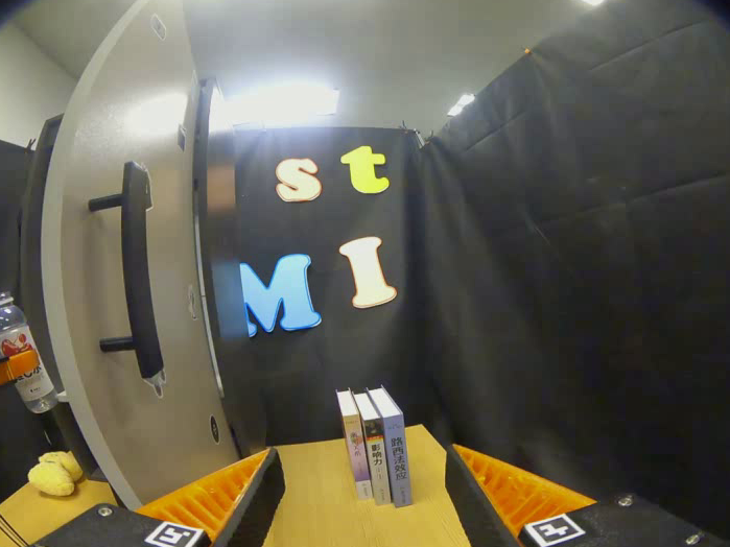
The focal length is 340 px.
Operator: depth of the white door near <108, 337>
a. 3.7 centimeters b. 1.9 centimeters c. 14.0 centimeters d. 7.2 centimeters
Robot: c
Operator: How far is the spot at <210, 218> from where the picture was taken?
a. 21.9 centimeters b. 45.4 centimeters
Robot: b
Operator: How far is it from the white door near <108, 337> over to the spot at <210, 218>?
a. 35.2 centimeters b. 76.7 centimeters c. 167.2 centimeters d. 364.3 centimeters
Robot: a
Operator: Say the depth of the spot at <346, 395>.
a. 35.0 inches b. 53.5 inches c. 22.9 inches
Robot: c
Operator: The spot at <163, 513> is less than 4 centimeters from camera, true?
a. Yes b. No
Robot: b
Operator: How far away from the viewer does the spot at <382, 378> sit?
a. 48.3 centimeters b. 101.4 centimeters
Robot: b
